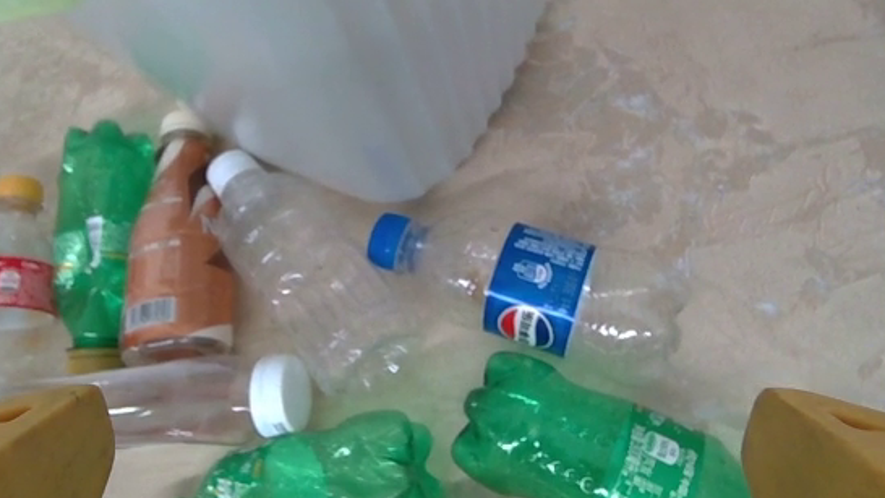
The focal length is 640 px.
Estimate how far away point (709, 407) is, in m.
0.311
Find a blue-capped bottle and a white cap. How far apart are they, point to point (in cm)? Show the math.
Blue-capped bottle: at (576, 300), depth: about 29.0 cm
White cap: at (281, 382), depth: about 31.5 cm
Offset across the image: about 14.6 cm
Depth offset = 31.5 - 29.0 = 2.5 cm
Distance = sqrt(offset across the image^2 + depth offset^2) = sqrt(14.6^2 + 2.5^2) = 14.8 cm
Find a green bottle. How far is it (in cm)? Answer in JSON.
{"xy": [647, 484], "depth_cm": 25.2}
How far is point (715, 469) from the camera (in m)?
0.256
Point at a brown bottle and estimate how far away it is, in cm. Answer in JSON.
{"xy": [179, 300], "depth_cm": 33.4}
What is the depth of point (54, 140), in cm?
47.5
